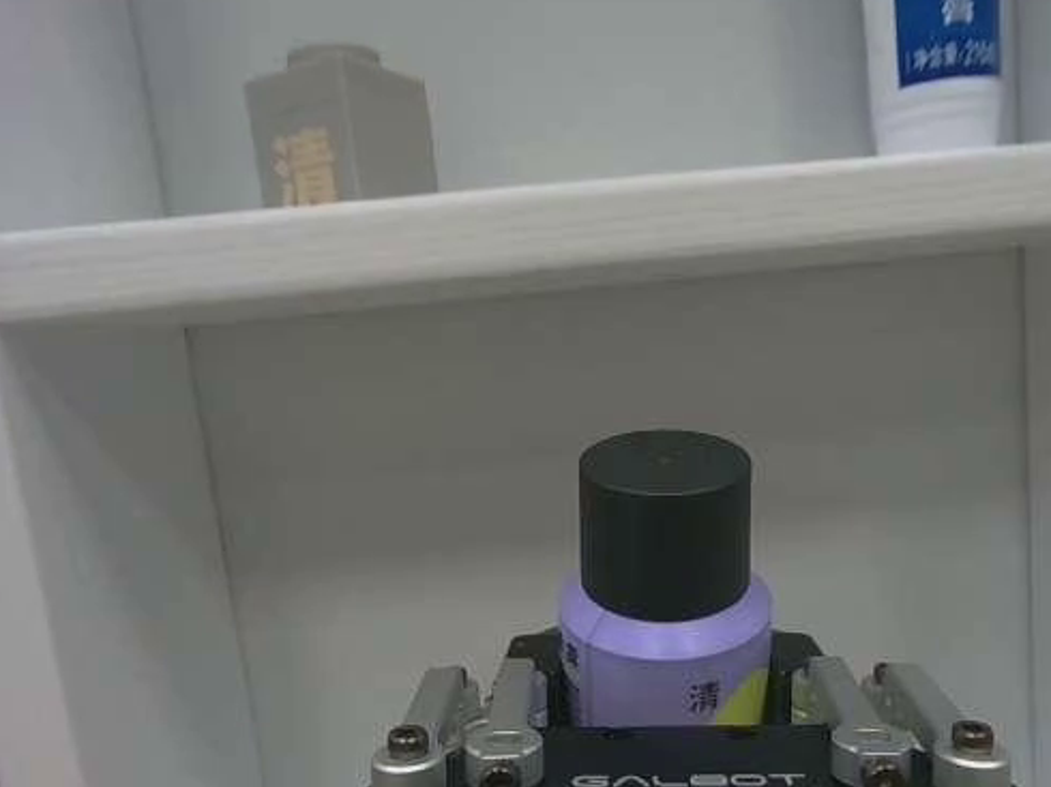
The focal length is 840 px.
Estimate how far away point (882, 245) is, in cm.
19.1
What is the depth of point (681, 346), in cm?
27.3
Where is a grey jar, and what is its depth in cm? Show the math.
Pixel: (337, 131)
Edge pixels: (251, 132), (430, 112)
Apparent span = √((430 − 251)² + (132 − 112)²) = 180 px
Actual span ≈ 4.5 cm
Depth = focal length × actual span / apparent span = 840 × 4.5 / 180 = 21.0 cm
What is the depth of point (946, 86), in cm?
22.0
